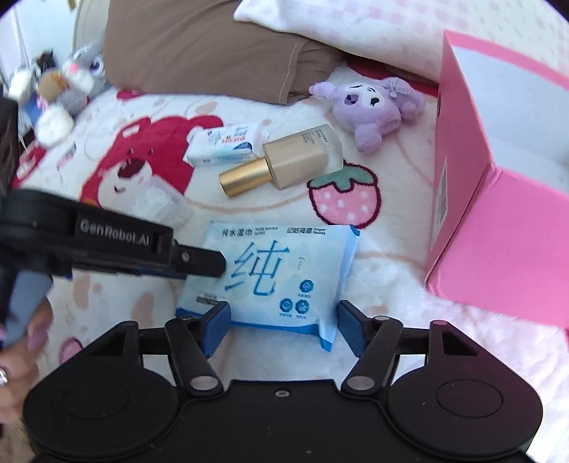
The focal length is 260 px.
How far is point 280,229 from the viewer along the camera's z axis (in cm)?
17.5

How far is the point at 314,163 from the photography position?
0.714 feet

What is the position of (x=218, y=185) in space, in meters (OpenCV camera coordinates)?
(-0.062, -0.061, 0.250)

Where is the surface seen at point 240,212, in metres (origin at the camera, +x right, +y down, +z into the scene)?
(-0.035, -0.030, 0.225)

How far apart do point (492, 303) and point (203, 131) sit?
12.34 inches

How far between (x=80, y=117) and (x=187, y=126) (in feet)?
1.706

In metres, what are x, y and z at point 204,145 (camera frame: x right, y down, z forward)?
(-0.083, -0.109, 0.262)

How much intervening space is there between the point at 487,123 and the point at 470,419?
291 millimetres

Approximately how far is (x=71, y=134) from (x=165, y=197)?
1.825 feet

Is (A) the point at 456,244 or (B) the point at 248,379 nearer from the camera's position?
(A) the point at 456,244

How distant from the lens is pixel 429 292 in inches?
5.95

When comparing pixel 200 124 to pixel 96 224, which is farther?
pixel 200 124

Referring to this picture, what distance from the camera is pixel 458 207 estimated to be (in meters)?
0.095

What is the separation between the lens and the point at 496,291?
113mm

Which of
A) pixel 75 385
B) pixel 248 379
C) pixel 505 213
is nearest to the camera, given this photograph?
pixel 75 385

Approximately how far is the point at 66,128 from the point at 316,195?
0.692 m

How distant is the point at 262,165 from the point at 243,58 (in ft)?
0.635

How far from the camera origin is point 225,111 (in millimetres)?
315

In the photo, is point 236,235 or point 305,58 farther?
point 305,58

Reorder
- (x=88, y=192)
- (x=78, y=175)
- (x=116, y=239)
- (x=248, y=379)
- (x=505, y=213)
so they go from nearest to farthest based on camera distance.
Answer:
(x=505, y=213), (x=116, y=239), (x=248, y=379), (x=88, y=192), (x=78, y=175)

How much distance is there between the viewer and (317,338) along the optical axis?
0.155 m

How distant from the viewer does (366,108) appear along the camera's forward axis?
0.208 m

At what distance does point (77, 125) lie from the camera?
1.622 feet
